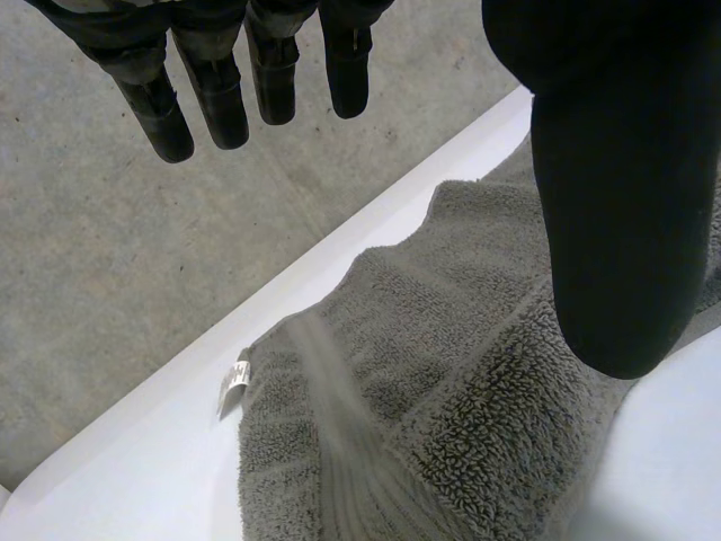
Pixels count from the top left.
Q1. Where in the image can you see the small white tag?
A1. x=234, y=382

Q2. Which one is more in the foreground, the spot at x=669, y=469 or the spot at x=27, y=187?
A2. The spot at x=669, y=469.

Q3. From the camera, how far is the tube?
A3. I can't answer that: there isn't a tube in the photo.

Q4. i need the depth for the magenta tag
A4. I can't spot any magenta tag.

